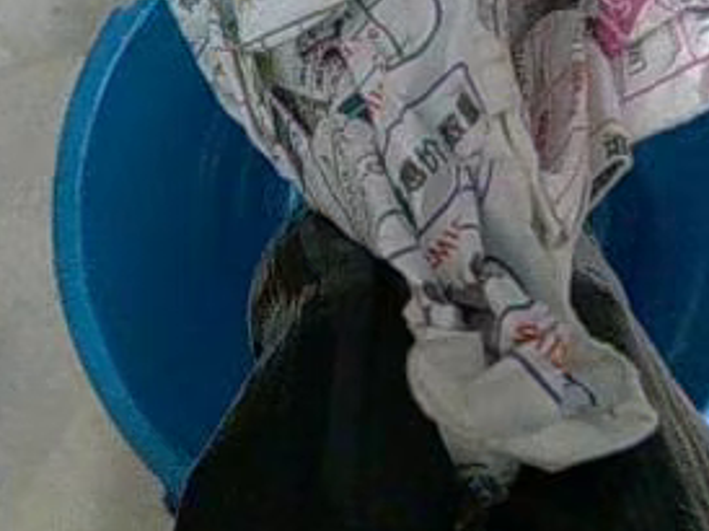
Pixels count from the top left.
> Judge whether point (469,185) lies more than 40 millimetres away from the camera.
Yep
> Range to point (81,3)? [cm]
I'd say 63.6 centimetres.
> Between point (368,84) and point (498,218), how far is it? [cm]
Estimated: 1.4 centimetres.
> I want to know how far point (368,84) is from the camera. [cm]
About 7.4 centimetres from the camera.
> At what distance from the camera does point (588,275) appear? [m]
0.071 metres from the camera.
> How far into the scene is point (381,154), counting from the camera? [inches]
2.8 inches.
